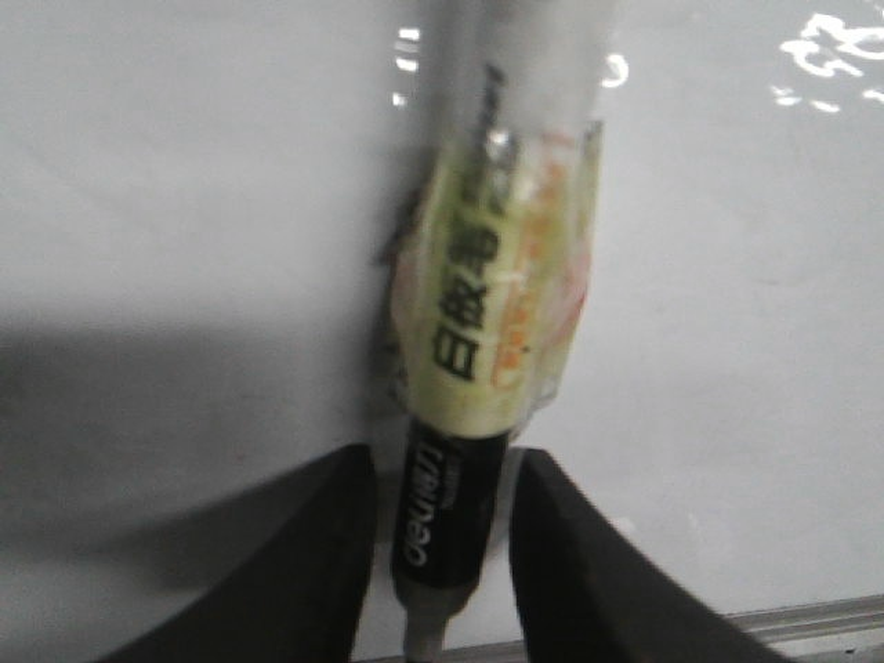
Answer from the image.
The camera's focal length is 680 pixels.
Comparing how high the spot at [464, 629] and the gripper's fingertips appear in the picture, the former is lower.
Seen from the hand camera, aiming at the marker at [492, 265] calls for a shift up.
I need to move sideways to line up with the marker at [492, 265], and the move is 0.6 cm right.
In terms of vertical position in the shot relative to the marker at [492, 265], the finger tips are further down.
